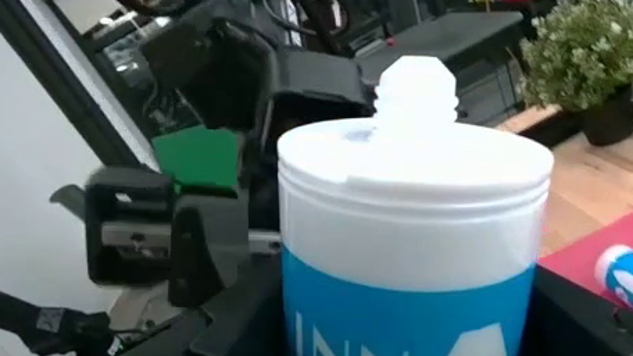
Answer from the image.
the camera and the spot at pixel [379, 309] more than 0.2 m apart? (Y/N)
N
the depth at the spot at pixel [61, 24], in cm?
340.7 cm
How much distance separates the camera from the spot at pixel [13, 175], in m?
3.122 m
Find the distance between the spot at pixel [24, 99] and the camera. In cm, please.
319.5 cm
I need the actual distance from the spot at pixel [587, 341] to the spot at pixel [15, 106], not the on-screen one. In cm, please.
375.4 cm
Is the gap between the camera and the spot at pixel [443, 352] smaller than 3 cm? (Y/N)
N
